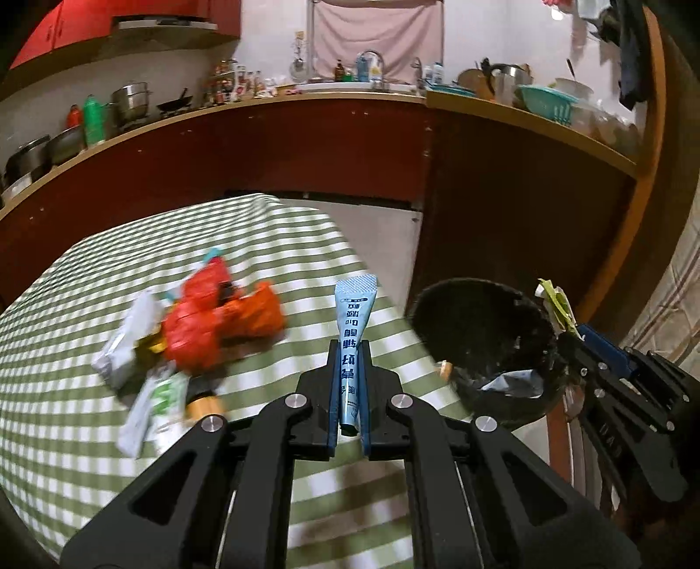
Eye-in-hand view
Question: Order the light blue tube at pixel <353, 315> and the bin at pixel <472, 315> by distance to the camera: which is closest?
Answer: The light blue tube

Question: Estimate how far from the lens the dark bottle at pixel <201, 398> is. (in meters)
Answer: 0.142 m

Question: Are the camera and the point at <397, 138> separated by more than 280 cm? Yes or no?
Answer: No

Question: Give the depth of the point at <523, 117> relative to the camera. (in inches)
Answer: 14.8 in

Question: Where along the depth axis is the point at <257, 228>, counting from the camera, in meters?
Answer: 0.343 m

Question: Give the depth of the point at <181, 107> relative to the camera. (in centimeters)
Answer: 134.2 cm

